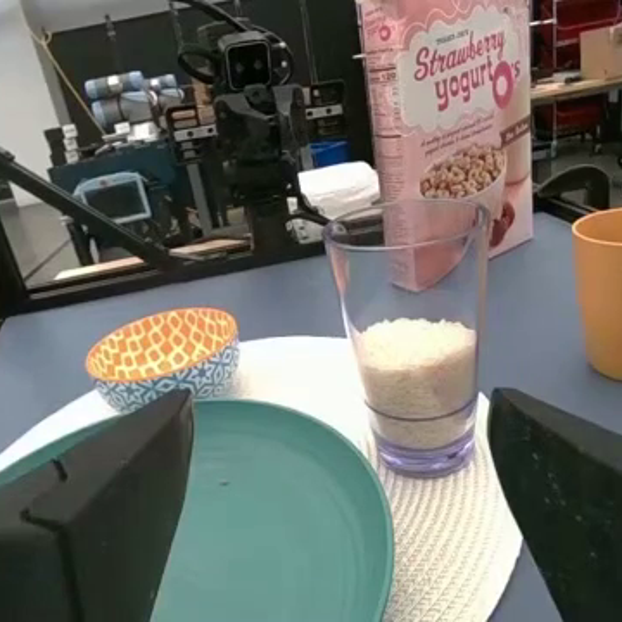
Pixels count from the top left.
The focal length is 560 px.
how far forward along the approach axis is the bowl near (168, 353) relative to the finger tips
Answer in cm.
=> around 30.8 cm
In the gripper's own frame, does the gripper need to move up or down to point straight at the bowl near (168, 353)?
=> down
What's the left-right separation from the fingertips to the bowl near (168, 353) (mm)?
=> left by 105 mm
